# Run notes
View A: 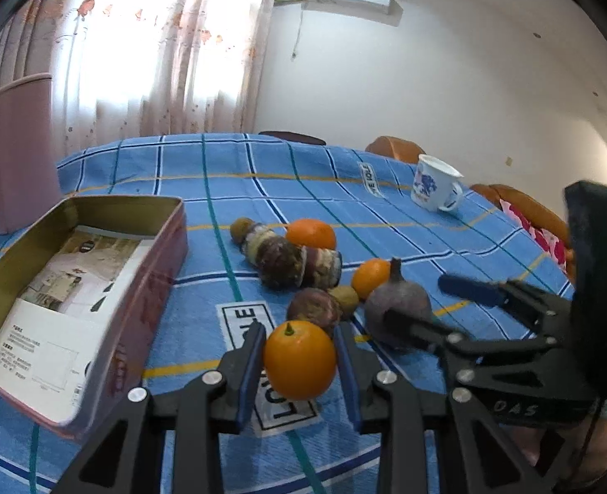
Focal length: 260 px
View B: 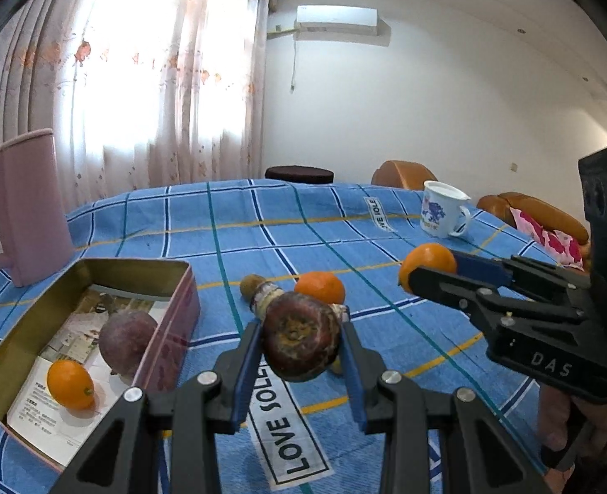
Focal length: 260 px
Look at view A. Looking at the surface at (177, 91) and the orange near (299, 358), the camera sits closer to the orange near (299, 358).
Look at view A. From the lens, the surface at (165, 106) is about one hundred eight centimetres away.
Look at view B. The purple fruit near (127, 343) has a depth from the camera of twelve centimetres.
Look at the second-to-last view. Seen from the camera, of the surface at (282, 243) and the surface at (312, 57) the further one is the surface at (312, 57).
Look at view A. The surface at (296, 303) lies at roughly sixteen centimetres from the camera.
